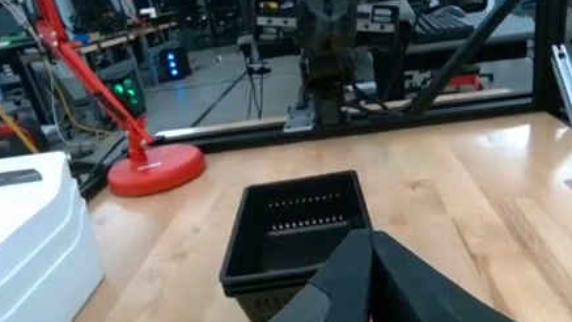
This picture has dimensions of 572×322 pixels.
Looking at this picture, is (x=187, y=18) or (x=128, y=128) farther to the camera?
(x=187, y=18)

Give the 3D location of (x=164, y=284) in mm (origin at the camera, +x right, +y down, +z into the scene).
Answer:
(-117, 121, 420)

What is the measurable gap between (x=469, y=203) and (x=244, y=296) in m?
0.279

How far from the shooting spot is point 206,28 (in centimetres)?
487.5

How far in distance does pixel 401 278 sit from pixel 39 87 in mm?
4371

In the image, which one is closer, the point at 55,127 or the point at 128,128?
the point at 128,128

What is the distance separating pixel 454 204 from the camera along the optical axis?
1.480 feet

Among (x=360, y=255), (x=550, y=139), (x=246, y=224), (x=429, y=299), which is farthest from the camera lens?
(x=550, y=139)

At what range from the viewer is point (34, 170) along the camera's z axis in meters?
0.431

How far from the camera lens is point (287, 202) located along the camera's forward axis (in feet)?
1.424

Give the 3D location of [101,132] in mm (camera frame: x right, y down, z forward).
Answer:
(-1703, -255, 4149)

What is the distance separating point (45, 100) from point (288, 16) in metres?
3.952

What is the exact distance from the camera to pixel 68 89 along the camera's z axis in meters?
4.027

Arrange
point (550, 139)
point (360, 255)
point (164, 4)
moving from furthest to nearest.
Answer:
point (164, 4), point (550, 139), point (360, 255)

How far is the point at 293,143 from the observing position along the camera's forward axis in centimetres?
74.3

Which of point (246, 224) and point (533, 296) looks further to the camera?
point (246, 224)

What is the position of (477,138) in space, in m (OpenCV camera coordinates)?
(0.288, -0.035, 0.616)

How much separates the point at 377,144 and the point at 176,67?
15.106ft

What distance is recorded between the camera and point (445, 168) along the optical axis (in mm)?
543

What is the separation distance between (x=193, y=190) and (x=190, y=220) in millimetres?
95

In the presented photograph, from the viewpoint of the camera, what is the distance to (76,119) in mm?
4126

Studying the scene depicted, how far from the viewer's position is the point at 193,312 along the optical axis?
1.224 feet

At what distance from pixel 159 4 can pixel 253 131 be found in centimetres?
443.2
